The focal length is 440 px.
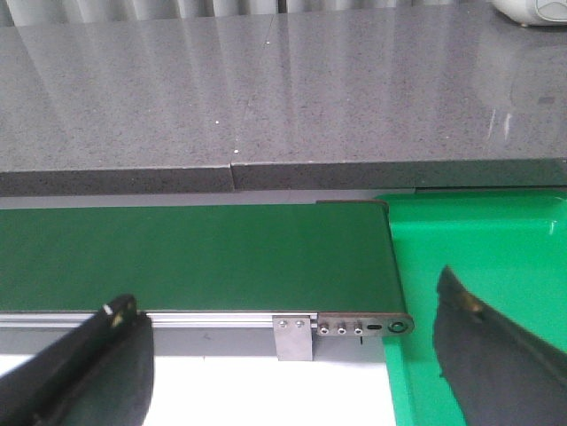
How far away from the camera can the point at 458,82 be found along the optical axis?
655 millimetres

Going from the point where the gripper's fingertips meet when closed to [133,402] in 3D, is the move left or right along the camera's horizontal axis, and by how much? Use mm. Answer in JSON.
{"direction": "left", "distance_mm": 38}

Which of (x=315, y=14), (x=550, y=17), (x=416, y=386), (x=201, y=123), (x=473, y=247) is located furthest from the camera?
(x=315, y=14)

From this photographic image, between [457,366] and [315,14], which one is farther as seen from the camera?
[315,14]

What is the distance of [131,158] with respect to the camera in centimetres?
54.8

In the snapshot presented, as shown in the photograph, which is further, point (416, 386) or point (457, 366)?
point (416, 386)

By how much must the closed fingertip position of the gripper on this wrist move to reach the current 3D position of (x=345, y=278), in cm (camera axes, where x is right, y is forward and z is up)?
(5.8, 28.8, -3.8)

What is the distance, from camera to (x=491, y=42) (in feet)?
2.533

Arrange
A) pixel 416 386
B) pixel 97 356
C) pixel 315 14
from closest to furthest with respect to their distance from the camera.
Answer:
pixel 97 356 → pixel 416 386 → pixel 315 14

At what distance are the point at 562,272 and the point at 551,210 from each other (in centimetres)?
8.7

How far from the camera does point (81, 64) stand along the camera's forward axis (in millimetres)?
832

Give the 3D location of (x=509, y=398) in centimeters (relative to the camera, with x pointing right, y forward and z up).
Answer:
(4.2, 8.1, -3.6)

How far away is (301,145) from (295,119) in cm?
7.2

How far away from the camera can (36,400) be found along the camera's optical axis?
2.72 inches

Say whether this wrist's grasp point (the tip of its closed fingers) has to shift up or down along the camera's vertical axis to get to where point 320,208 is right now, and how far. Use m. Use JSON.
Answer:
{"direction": "up", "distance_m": 0.026}

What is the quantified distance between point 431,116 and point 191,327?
404 millimetres

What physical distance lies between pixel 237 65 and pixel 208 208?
0.376 meters

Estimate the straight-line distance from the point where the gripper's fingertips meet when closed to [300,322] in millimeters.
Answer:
273

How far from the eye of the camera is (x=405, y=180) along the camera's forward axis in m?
0.520

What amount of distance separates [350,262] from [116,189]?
0.311m

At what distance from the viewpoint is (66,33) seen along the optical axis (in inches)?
39.39

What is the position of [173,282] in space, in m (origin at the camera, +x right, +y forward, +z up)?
(-0.102, 0.416, -0.076)

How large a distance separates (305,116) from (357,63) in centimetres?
20.5

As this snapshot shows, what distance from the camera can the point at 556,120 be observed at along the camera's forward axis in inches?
21.64

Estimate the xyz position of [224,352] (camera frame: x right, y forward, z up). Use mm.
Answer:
(-55, 431, -147)

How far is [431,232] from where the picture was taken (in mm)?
543

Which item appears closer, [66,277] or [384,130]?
[66,277]
